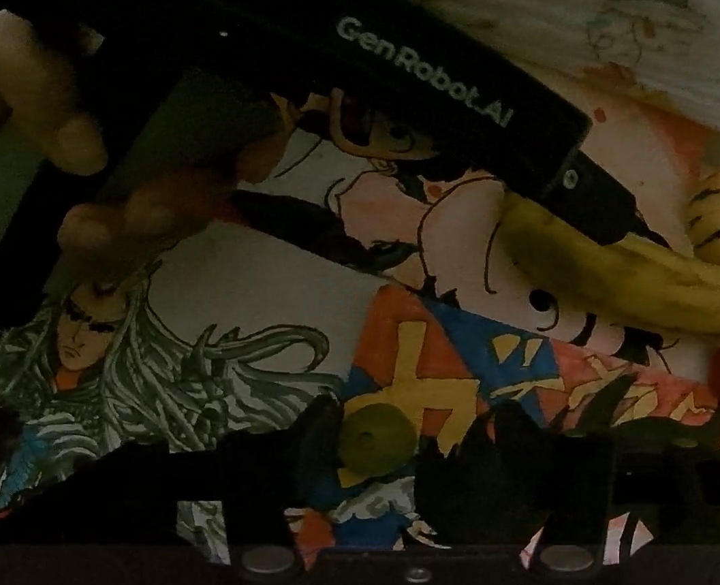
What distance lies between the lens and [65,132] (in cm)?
10.7

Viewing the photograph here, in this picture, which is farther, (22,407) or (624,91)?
(624,91)

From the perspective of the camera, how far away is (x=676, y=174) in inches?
8.38

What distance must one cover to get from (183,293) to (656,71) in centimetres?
21.7

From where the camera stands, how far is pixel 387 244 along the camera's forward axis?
0.202 m

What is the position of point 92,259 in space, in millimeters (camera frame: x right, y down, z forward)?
(-80, -9, 137)

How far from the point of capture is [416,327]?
18.8cm

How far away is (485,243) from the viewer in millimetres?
203

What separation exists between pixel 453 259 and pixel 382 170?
5.0 cm

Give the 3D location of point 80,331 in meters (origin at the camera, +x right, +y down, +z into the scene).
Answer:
(-0.115, 0.016, 0.186)

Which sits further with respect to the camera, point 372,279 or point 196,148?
point 372,279

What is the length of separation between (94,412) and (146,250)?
0.076 m

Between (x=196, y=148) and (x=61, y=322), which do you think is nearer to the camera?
(x=196, y=148)

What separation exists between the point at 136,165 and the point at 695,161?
24.7cm

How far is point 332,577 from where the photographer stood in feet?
0.175

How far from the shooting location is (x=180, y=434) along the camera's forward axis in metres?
0.173

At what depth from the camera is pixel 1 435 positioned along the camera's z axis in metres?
0.166

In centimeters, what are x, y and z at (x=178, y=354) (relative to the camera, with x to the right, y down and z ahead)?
(-6.9, 2.3, 18.3)

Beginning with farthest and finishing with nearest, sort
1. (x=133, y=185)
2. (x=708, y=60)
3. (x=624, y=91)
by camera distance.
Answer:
1. (x=624, y=91)
2. (x=708, y=60)
3. (x=133, y=185)

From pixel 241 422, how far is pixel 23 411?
3.79 inches

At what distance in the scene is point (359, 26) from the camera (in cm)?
8.4

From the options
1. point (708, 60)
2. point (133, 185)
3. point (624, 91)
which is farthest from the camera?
point (624, 91)
